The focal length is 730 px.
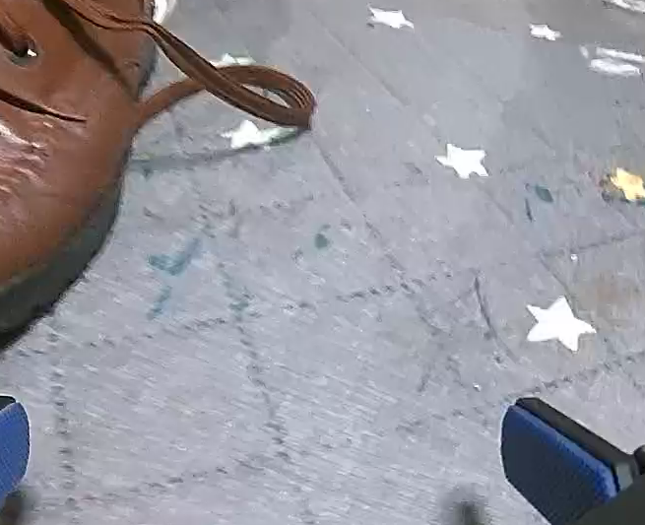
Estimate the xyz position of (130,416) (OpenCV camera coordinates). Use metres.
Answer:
(-0.053, 0.043, 0.195)

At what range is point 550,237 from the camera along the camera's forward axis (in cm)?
27.6

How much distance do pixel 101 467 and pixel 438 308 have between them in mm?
119

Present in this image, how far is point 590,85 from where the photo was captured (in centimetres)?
39.2

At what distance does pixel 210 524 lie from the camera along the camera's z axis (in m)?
0.172

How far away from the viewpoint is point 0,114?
0.217 meters

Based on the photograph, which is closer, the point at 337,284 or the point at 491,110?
the point at 337,284

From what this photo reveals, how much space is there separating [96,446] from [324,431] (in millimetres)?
62

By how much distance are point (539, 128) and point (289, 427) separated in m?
0.217

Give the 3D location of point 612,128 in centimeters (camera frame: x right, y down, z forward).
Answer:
(15.1, -6.7, 35.4)

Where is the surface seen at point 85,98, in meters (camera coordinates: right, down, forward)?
(-0.082, -0.057, 0.241)

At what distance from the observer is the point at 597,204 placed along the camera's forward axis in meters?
0.297

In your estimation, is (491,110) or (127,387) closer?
(127,387)

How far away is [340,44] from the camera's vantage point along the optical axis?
0.398 meters

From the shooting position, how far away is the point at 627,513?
0.076 metres

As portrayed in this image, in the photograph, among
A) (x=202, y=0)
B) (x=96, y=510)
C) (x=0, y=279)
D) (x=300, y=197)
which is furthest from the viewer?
(x=202, y=0)

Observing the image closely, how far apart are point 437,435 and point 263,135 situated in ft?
0.533

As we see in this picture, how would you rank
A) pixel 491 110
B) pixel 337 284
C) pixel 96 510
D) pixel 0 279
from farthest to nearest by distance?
pixel 491 110 → pixel 337 284 → pixel 0 279 → pixel 96 510

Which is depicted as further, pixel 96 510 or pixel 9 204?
pixel 9 204

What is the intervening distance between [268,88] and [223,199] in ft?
0.294

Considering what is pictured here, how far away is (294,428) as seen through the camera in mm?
198

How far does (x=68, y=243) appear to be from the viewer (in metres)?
0.218
